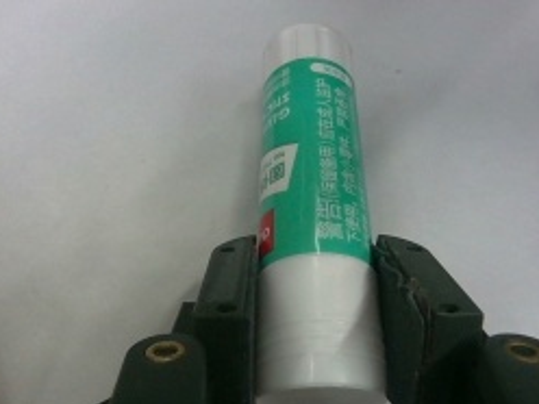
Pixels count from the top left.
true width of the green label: 2.0 cm
